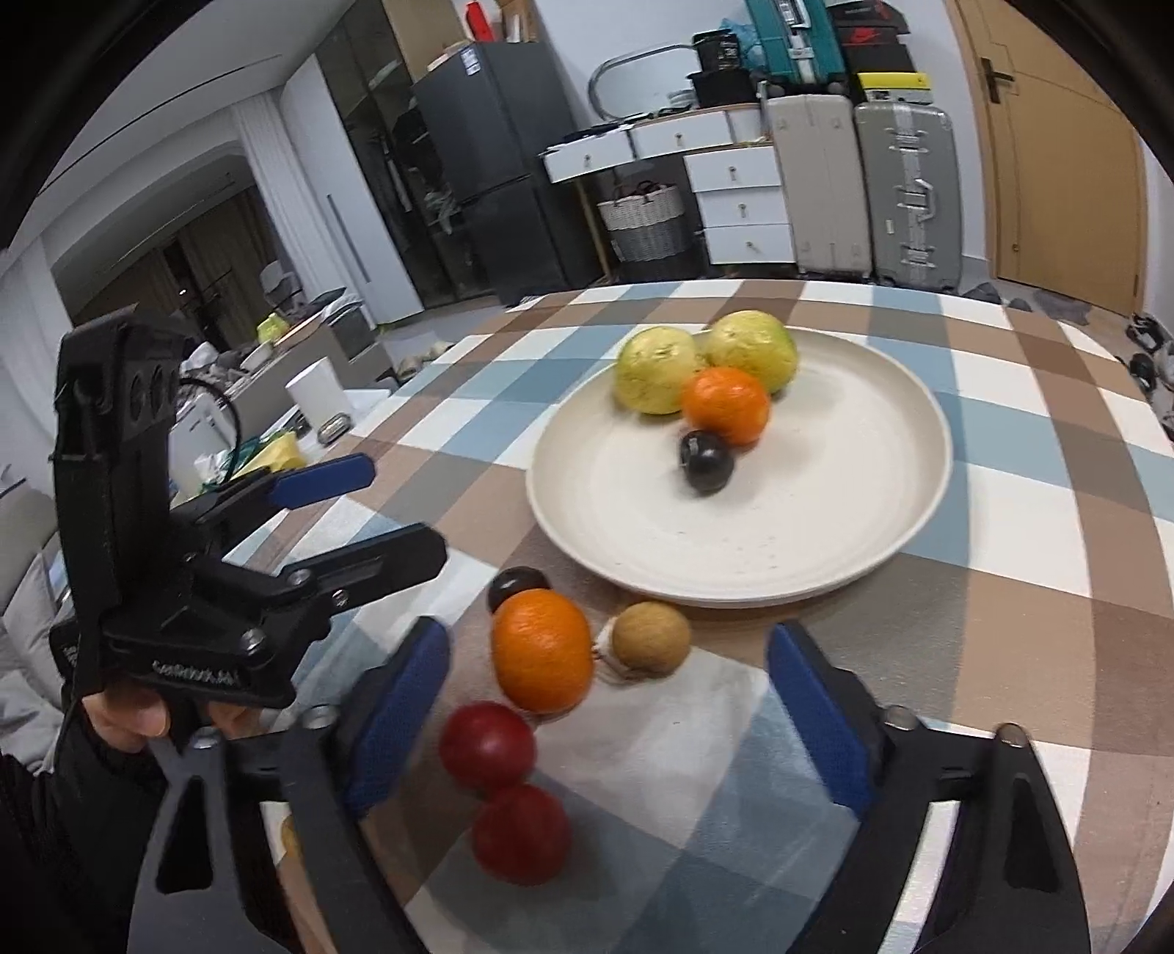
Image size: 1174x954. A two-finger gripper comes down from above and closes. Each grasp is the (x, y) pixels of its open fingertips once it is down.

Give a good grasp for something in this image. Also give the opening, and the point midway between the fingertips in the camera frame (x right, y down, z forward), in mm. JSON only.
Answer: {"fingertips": [[478, 670], [614, 745]], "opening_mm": 62, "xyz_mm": [-24, 67, 141]}

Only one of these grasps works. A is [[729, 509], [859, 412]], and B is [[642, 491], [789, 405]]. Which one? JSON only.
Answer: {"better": "B", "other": "misses"}

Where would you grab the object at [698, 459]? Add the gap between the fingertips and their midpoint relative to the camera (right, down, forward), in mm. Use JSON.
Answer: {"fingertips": [[674, 428], [767, 464]], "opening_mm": 56, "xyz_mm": [51, -30, 204]}

